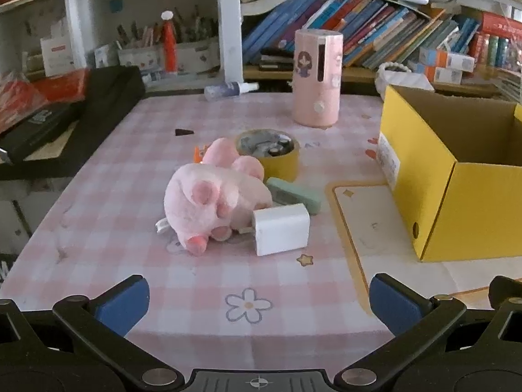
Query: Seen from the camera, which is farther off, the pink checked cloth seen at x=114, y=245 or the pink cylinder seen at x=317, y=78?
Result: the pink cylinder
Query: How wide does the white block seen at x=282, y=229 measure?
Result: 53 millimetres
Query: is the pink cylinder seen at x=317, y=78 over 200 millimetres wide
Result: nope
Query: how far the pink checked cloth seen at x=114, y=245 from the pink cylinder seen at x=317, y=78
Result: 399 millimetres
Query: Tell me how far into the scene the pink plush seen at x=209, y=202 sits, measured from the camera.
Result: 305 millimetres
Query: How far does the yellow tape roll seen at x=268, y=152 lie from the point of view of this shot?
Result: 421 millimetres
